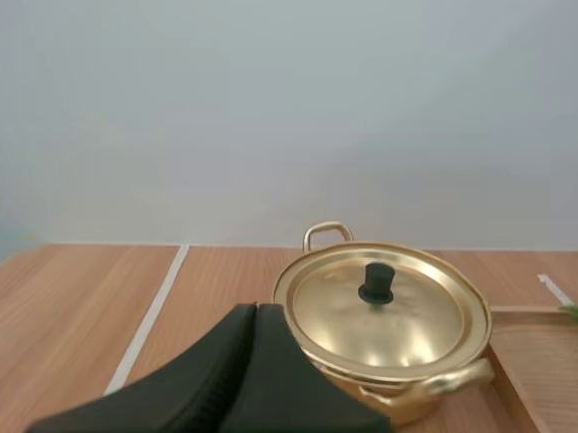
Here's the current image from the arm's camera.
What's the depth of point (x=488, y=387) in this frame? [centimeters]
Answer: 31.6 cm
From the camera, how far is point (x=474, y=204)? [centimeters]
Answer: 48.9 cm
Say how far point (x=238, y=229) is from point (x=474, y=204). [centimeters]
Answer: 30.5 cm
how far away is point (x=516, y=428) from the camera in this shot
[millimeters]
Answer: 281 mm
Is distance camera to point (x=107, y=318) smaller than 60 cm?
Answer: yes
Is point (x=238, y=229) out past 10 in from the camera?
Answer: yes
